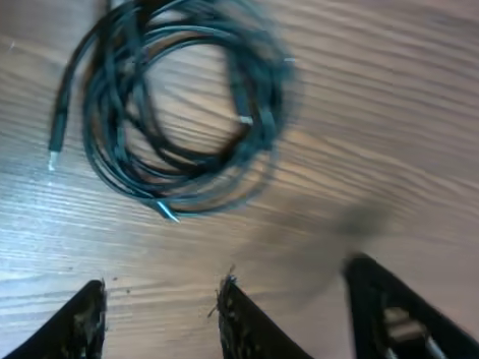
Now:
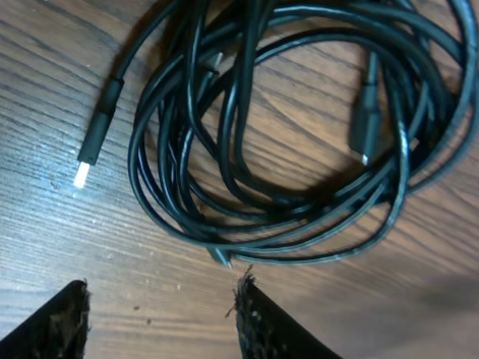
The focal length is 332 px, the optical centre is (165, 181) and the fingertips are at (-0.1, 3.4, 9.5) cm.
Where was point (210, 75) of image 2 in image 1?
[124, 79]
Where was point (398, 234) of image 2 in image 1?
[294, 176]
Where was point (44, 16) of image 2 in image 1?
[13, 57]
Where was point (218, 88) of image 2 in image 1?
[131, 87]
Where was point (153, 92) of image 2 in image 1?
[90, 96]
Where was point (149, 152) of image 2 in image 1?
[98, 141]
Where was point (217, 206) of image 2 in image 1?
[157, 174]
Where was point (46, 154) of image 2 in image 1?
[24, 154]
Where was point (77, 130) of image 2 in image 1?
[44, 132]
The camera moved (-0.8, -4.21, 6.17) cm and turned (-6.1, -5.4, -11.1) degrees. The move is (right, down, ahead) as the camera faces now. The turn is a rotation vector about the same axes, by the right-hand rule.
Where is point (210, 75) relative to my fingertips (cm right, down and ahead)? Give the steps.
In image 1: (124, 79)
Lens distortion: small
With the camera's turn undone = (124, 79) rotated by (6.1, 5.4, 11.1) degrees = (179, 36)
Shift in y = 36 − 75 = -39 px
Pixels from centre = 36 − 181 = -145 px
Depth = (focal length × move down − pixels from centre × move ahead) ÷ shift = (332 × (-4.21) − (-145) × 6.17) ÷ (-39) = (-1397.72 − (-894.65)) ÷ (-39) = -503.07 ÷ (-39) = 12.9 cm
Right of the camera = (x − centre x) × depth ÷ focal length = (210 − 165) × 12.9 ÷ 332 = 1.7 cm
Down from the camera = (y − centre y) × depth ÷ focal length = (75 − 181) × 12.9 ÷ 332 = -4.1 cm
Offset = (right, down, depth) − fingertips = (1.7, -4.1, 12.9) − (-0.1, 3.4, 9.5) = (1.8, -7.5, 3.4) cm
Is that point where the fingertips would close? no
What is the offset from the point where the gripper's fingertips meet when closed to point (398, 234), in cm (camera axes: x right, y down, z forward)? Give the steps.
In image 1: (294, 176)
Lens distortion: small
With the camera's turn undone = (294, 176) rotated by (6.1, 5.4, 11.1) degrees = (334, 169)
Shift in y = 169 − 234 = -65 px
Pixels from centre = 169 − 181 = -12 px
Depth = (focal length × move down − pixels from centre × move ahead) ÷ shift = (332 × (-4.21) − (-12) × 6.17) ÷ (-65) = (-1397.72 − (-74.04)) ÷ (-65) = -1323.68 ÷ (-65) = 20.4 cm
Right of the camera = (x − centre x) × depth ÷ focal length = (398 − 165) × 20.4 ÷ 332 = 14.3 cm
Down from the camera = (y − centre y) × depth ÷ focal length = (234 − 181) × 20.4 ÷ 332 = 3.3 cm
Offset = (right, down, depth) − fingertips = (14.3, 3.3, 20.4) − (-0.1, 3.4, 9.5) = (14.4, -0.1, 10.9) cm
Is that point where the fingertips would close? no
